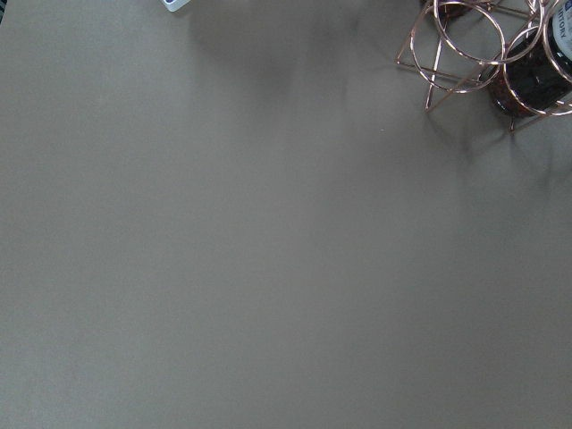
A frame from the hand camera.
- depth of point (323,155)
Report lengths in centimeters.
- 41.2 cm
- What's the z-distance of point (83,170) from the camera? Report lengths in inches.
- 15.9 in
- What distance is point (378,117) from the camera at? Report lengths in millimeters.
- 417 mm
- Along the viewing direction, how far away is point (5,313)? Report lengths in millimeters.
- 392 mm
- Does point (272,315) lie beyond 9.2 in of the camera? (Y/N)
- Y
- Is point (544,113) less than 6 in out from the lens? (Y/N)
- N
